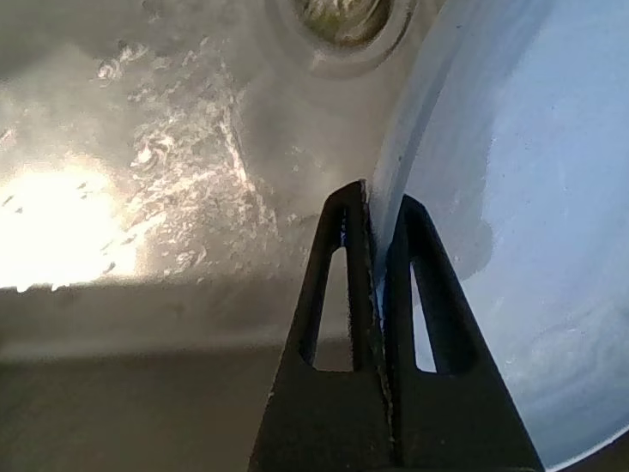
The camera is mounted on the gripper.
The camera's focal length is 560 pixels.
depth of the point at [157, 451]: 32.1 centimeters
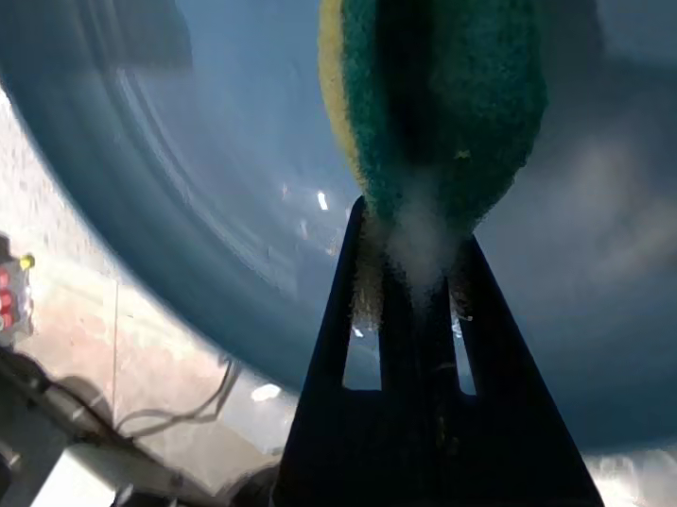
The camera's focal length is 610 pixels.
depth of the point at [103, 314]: 161.9 centimeters
